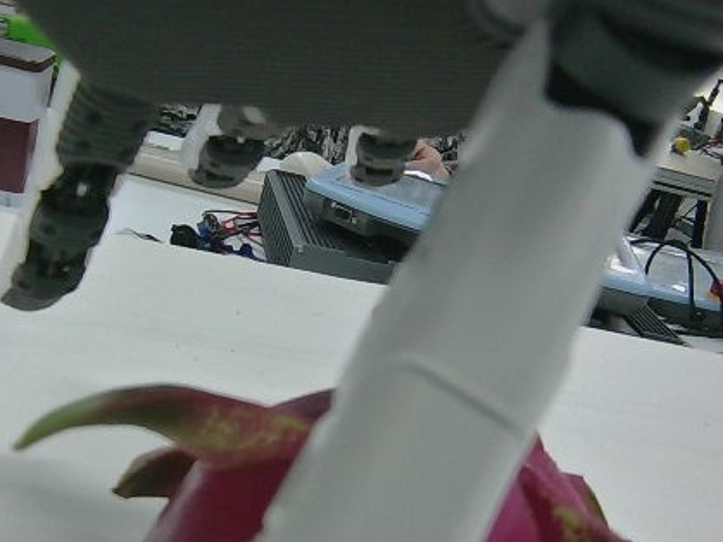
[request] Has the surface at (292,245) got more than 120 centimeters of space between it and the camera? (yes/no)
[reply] No.
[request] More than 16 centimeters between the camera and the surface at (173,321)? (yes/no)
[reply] Yes.
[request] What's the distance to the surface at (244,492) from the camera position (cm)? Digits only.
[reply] 13.6
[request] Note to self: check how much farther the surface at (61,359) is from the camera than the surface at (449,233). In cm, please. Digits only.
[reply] 25.1
